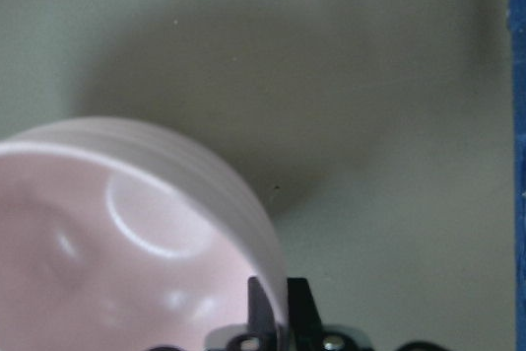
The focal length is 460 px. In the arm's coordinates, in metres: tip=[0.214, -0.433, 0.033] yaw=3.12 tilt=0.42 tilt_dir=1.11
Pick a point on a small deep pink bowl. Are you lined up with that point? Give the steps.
Small deep pink bowl: pixel (92, 242)
Going straight down, the gripper lands at: (289, 231)
Gap right in the picture ≈ -0.080 m
Gap up in the picture ≈ 0.003 m
Picture right, in the arm's axes = (cos(yaw), sin(yaw)) = (cos(3.12), sin(3.12)) = (-1.000, 0.022)
Picture up, in the arm's axes = (-sin(yaw), cos(yaw)) = (-0.022, -1.000)
Move = gap right · picture right + gap up · picture up = -0.080 · (-1.000, 0.022) + 0.003 · (-0.022, -1.000) = (0.080, -0.005) m
New position = tip + move = (0.214, -0.433) + (0.080, -0.005) = (0.294, -0.438) m
Length of the move = √(0.080² + (-0.005)²) = 0.080 m
Lined up (within 0.02 m)? 0.080 ≥ 0.02, so no
